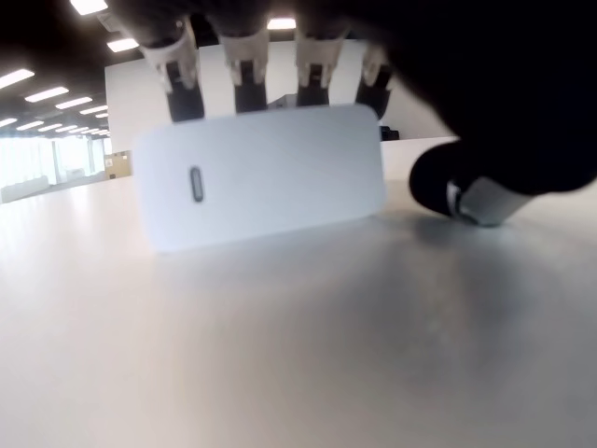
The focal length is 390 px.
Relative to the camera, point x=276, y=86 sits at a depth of 5.8 m.
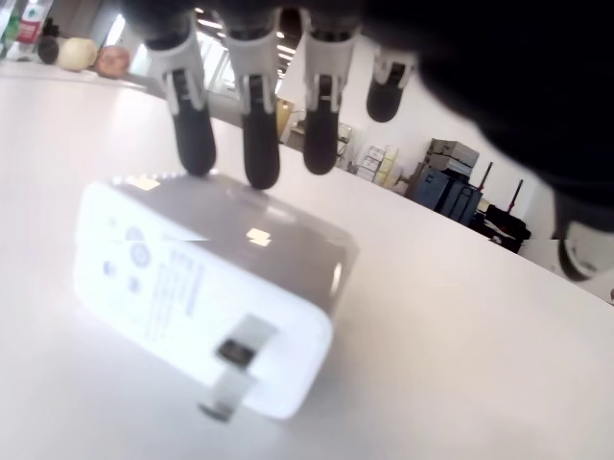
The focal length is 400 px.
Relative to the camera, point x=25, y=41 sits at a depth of 0.6 m.
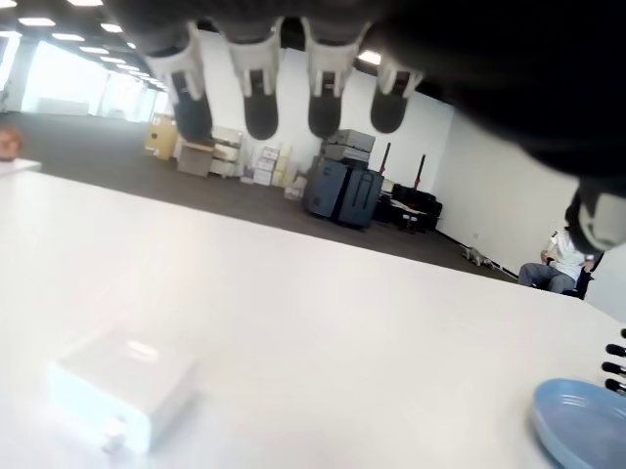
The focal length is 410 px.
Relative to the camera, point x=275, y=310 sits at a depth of 0.4 m.
